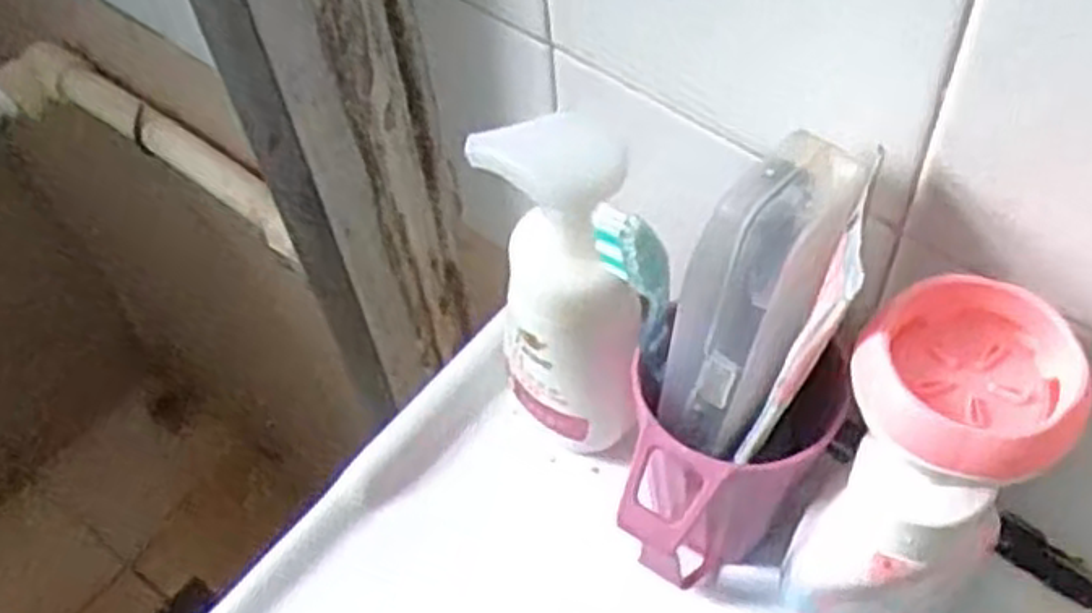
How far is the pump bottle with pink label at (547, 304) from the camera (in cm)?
40.0
